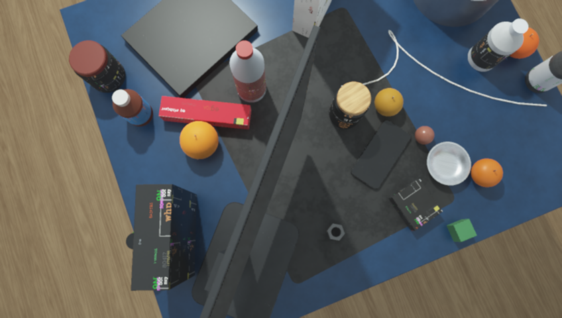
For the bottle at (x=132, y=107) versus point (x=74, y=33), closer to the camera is the bottle at (x=132, y=107).
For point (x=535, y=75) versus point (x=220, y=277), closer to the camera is point (x=220, y=277).
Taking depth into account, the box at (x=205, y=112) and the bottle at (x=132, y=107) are 0.15m apart.
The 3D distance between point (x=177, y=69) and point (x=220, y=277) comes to 0.61m.
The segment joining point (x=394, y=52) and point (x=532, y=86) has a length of 0.31m.
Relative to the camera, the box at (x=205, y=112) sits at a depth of 0.87m.
